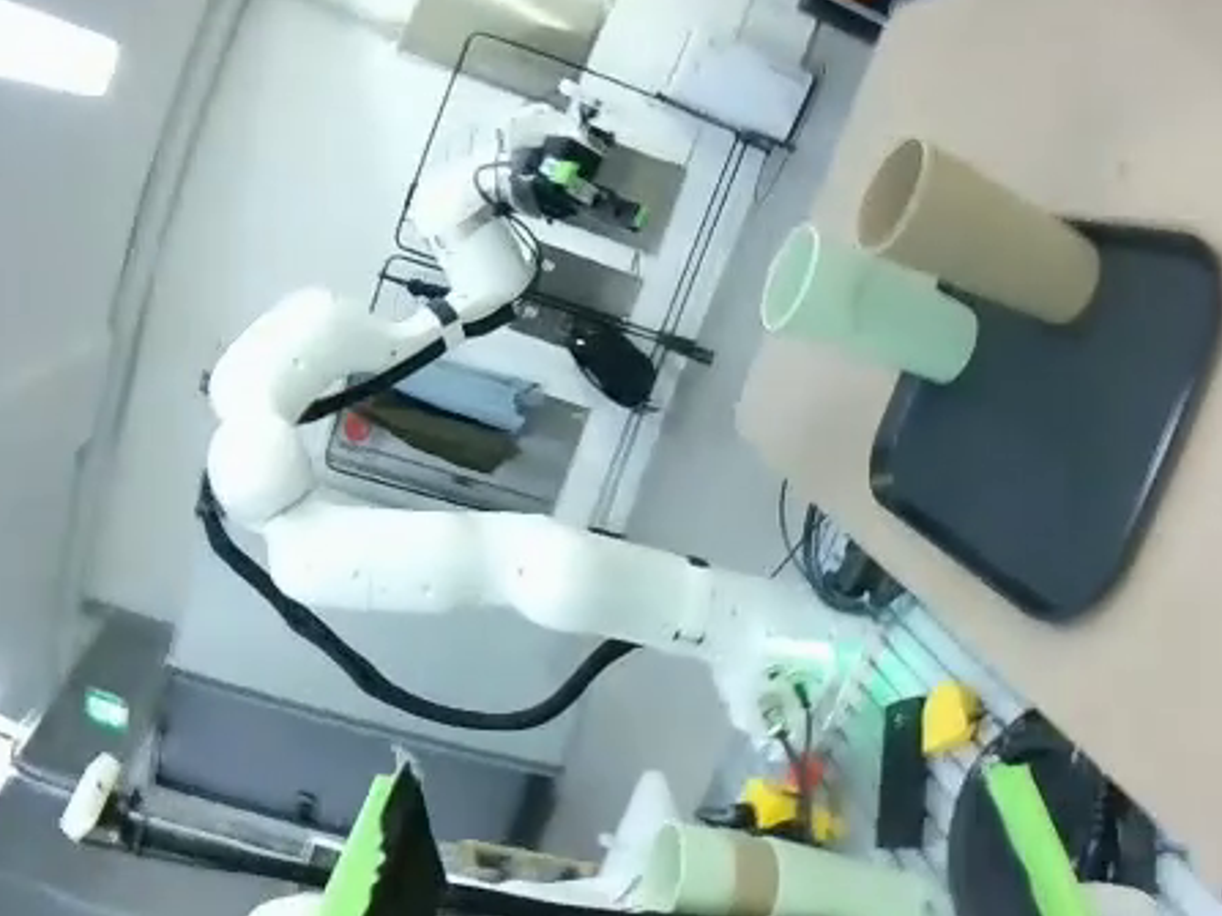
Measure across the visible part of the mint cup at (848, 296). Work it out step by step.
Real span ≈ 17.2 cm
Edge pixels: (770, 273), (977, 334)
Span in pixels = √((977 - 770)² + (334 - 273)²) = 216 px
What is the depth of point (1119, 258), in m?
0.611
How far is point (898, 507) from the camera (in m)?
0.783
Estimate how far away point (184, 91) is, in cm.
348.3
